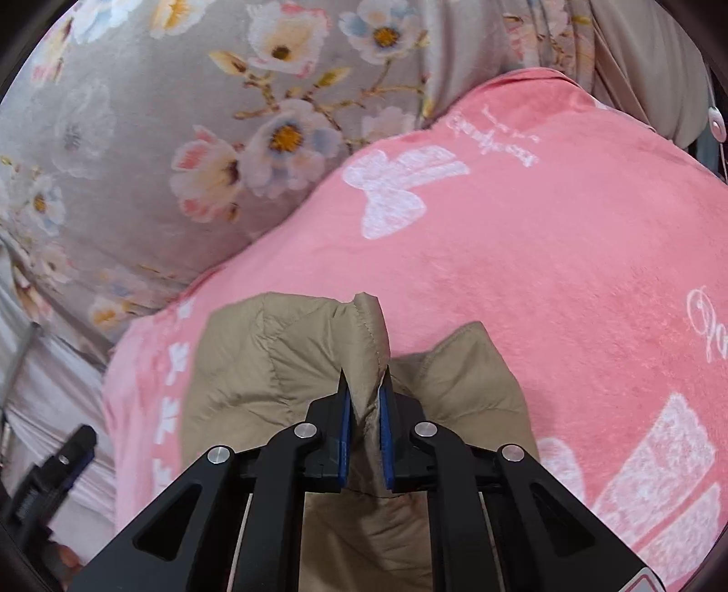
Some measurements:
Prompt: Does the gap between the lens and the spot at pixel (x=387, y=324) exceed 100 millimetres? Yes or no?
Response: Yes.

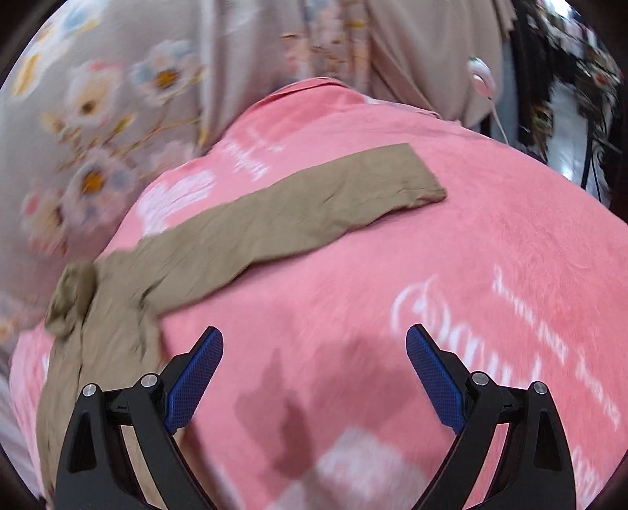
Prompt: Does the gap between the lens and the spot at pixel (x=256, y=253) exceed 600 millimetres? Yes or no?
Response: No.

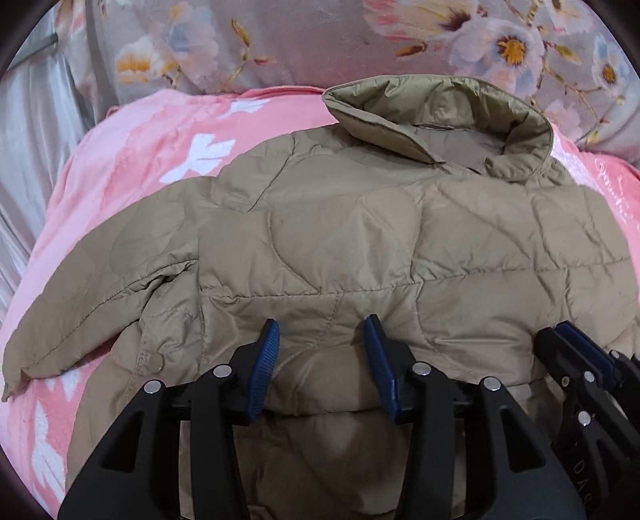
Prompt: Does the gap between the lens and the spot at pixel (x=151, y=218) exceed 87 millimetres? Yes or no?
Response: Yes.

